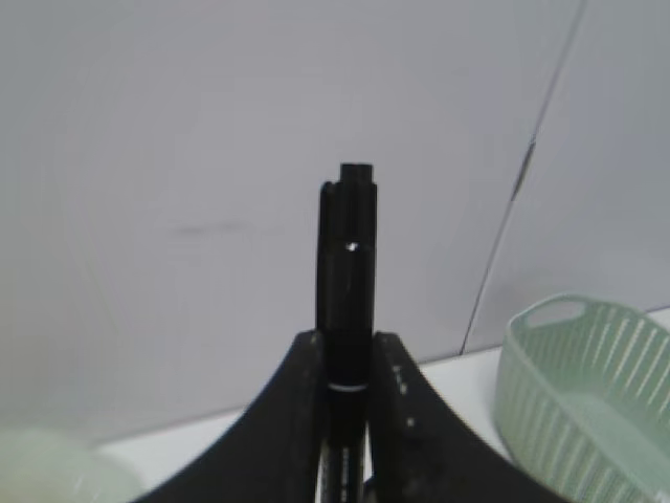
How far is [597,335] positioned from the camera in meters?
0.48

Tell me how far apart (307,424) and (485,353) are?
49.2 centimetres

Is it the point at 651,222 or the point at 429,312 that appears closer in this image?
the point at 429,312

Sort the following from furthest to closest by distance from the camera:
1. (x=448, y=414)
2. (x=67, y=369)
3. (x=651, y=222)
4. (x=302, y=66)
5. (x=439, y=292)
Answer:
(x=651, y=222) → (x=439, y=292) → (x=67, y=369) → (x=302, y=66) → (x=448, y=414)

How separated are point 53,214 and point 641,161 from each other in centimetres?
49.7

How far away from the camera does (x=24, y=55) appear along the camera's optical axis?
0.25 m

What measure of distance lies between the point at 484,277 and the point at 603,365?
139 mm

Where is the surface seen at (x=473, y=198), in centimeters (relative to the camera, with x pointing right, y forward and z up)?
(11.5, 43.0, 2.8)

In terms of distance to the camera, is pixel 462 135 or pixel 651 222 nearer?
pixel 462 135

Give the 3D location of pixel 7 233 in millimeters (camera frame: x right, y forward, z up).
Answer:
(-182, 289, 0)

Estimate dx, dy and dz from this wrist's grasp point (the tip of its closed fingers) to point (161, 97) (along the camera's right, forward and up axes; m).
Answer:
(-0.099, 0.168, 0.110)

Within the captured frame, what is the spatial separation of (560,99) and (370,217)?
14.41 inches

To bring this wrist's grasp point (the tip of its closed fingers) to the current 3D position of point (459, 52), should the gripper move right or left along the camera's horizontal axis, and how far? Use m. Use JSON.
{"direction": "right", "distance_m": 0.081}

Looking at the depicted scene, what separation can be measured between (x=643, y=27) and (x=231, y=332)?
1.312 feet

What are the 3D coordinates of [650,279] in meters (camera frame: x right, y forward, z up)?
(0.371, 0.613, -0.055)

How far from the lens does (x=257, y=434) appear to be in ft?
0.25

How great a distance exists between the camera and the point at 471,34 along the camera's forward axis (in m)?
0.35

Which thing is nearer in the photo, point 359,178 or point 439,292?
point 359,178

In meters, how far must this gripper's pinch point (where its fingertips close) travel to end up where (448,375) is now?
0.41

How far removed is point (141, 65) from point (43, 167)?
7.7 centimetres

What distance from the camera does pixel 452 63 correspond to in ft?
1.17

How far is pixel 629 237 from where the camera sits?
1.811 ft

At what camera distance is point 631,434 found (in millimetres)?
459

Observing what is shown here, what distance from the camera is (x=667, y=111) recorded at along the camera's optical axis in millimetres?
473

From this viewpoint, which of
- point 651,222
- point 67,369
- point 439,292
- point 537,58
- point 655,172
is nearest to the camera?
point 67,369

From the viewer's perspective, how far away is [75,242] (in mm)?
308

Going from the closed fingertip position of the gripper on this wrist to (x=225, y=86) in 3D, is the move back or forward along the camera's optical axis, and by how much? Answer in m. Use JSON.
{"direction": "forward", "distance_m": 0.179}
